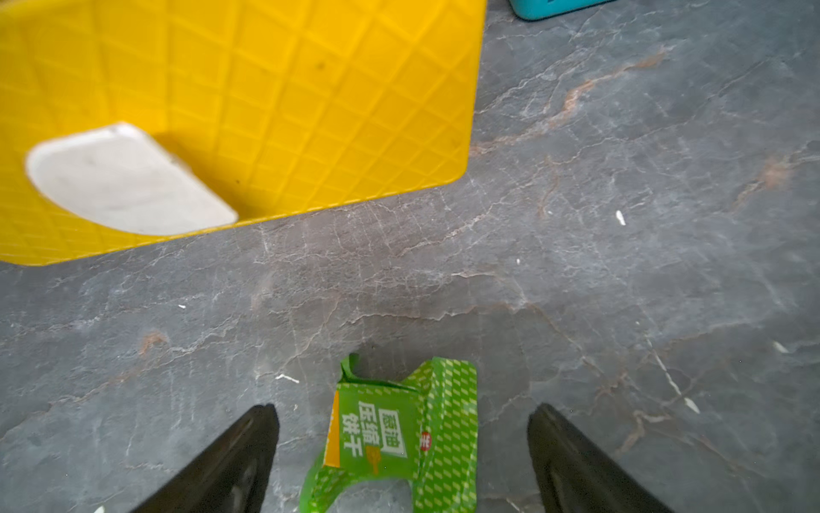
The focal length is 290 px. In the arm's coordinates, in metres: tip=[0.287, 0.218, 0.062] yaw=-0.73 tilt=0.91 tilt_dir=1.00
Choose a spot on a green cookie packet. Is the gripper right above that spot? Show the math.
Green cookie packet: at (402, 431)
Going straight down, the gripper lands at: (418, 414)
Offset right in the image ≈ -0.007 m
Offset up in the image ≈ -0.006 m
Image right, in the arm's axes = (cos(yaw), sin(yaw)) = (cos(-0.73), sin(-0.73)) = (0.745, -0.667)
Image up, in the arm's axes = (-sin(yaw), cos(yaw)) = (0.667, 0.745)
Move = offset right × image right + offset up × image up = -0.007 × (0.745, -0.667) + (-0.006) × (0.667, 0.745) = (-0.009, 0.000) m
New position = tip + move = (0.287, 0.218) + (-0.009, 0.000) = (0.278, 0.218) m
Distance to move = √((-0.009)² + 0.000²) = 0.009 m
Lined up (within 0.02 m)? 0.009 < 0.02, so yes
